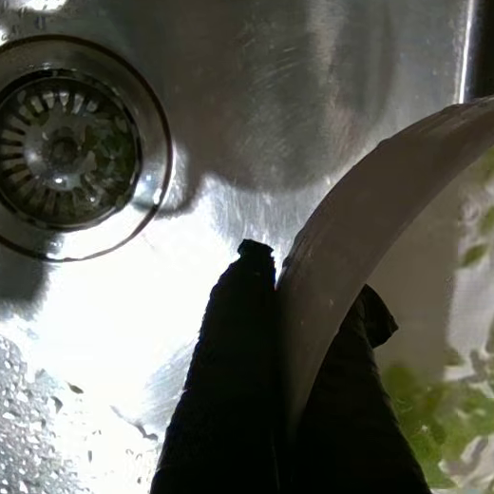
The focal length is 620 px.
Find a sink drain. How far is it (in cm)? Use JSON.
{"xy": [56, 130], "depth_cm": 33.5}
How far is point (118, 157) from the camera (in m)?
0.348
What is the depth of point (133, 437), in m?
0.413
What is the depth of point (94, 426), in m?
0.404
